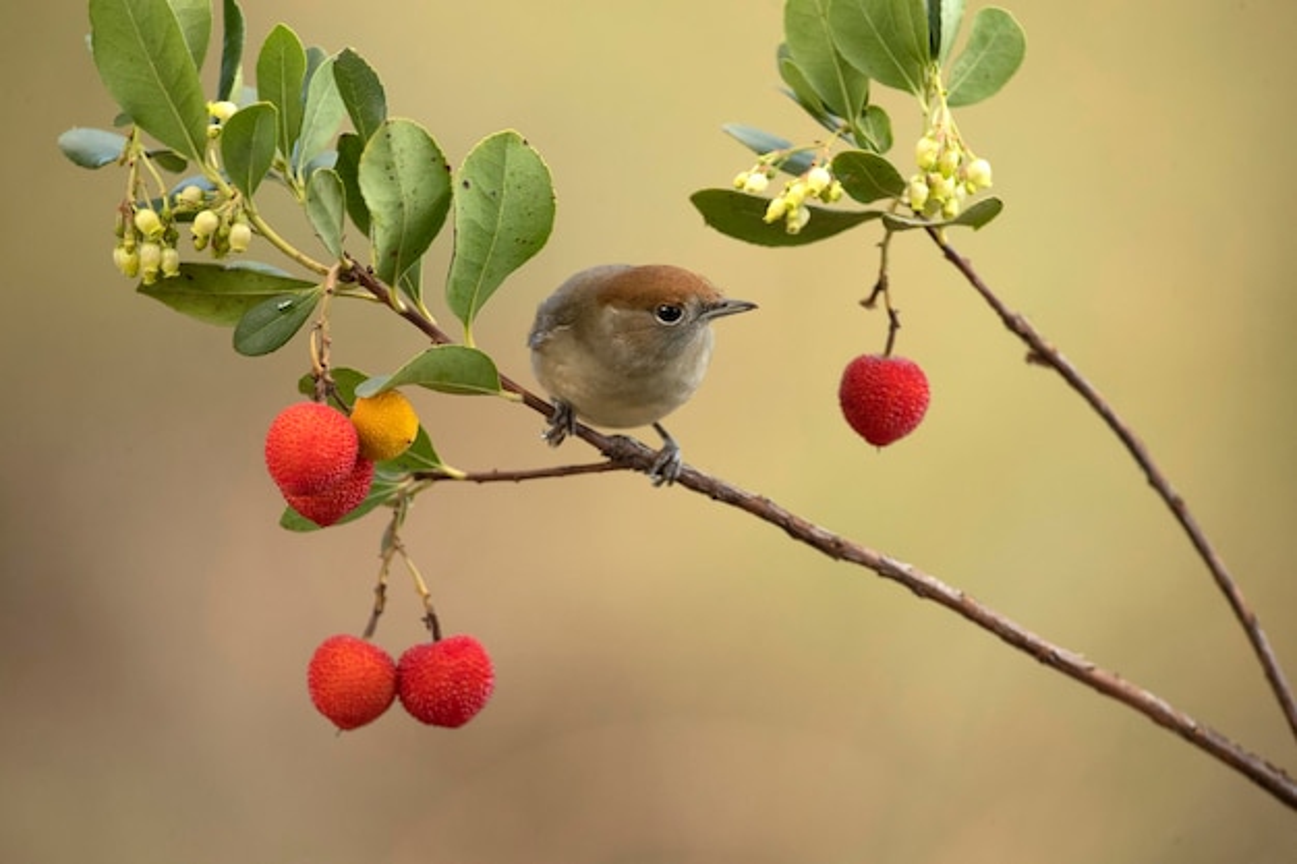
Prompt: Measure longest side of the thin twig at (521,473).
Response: 1.7 in

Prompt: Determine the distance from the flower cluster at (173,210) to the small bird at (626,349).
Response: 6.3 in

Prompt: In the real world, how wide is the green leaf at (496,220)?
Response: 0.8 in

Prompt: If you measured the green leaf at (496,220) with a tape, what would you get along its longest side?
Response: 1.6 in

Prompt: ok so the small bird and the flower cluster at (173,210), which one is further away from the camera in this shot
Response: the small bird

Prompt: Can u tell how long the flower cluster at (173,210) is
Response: 1.5 in

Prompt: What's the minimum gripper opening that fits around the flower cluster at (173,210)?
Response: 1.0 in

